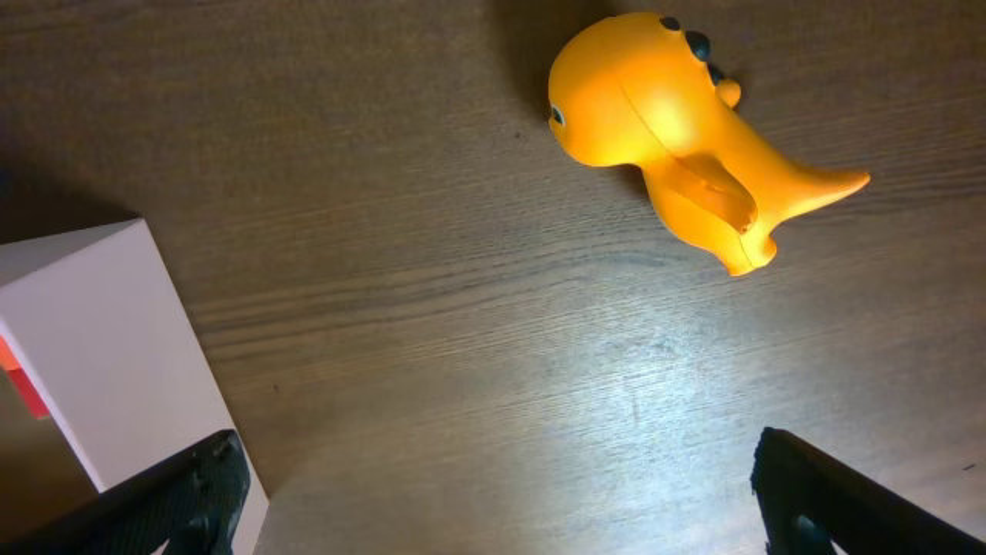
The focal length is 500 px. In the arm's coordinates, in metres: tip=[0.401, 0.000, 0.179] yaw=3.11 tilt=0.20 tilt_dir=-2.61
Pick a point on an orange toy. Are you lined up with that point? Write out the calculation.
Orange toy: at (644, 100)
Going straight down, the gripper lands at: (431, 232)
Error right in the image: about 0.083 m
Error up in the image: about 0.067 m
Image right, in the arm's axes = (cos(yaw), sin(yaw)) = (cos(3.11), sin(3.11)) = (-1.000, 0.032)
Image up, in the arm's axes = (-sin(yaw), cos(yaw)) = (-0.032, -1.000)
Move = error right * image right + error up * image up = 0.083 * (-1.000, 0.032) + 0.067 * (-0.032, -1.000) = (-0.085, -0.064) m
New position = tip + move = (0.401, 0.000) + (-0.085, -0.064) = (0.316, -0.064) m
Length of the move = sqrt((-0.085)^2 + (-0.064)^2) = 0.106 m
Lined up (within 0.02 m)? 0.106 >= 0.02, so no
